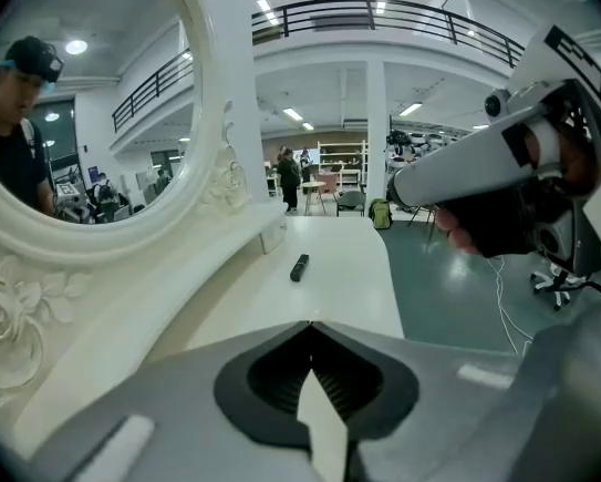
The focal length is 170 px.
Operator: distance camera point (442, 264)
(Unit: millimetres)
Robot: About 1429 millimetres.
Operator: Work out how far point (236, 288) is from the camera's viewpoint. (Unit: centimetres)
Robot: About 32.4 centimetres.
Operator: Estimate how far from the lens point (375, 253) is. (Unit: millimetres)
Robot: About 396 millimetres.
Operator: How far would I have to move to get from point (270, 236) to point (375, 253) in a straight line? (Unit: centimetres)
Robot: About 27.4 centimetres.
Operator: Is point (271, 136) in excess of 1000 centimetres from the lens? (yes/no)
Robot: No.
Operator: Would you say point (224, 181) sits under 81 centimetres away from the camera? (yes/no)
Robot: Yes.
